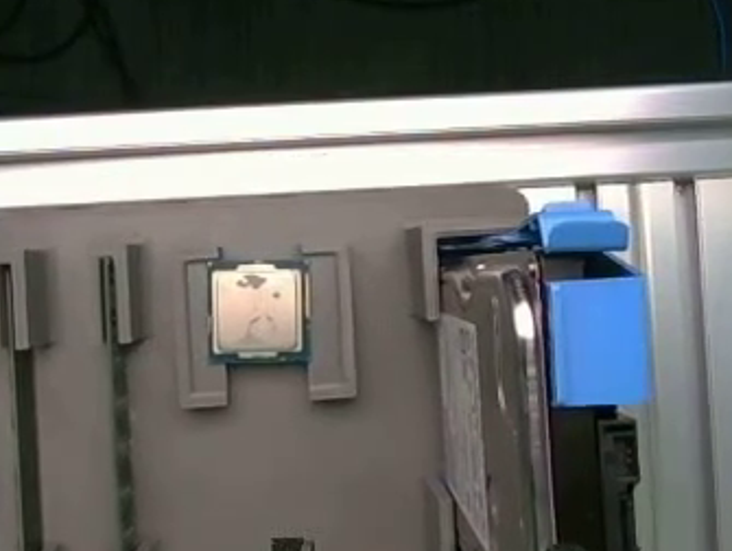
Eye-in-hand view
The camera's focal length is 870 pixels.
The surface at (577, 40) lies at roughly 1.13 m from the camera.
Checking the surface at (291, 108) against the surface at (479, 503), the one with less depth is the surface at (479, 503).
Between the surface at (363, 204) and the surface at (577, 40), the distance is 0.89 m.
